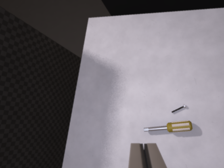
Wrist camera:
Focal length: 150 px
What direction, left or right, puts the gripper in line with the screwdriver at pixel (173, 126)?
right
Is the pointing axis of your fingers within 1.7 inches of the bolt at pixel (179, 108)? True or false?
False
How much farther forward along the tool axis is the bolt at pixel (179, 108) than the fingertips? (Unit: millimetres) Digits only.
204
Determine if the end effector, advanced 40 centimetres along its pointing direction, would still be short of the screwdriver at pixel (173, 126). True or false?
False
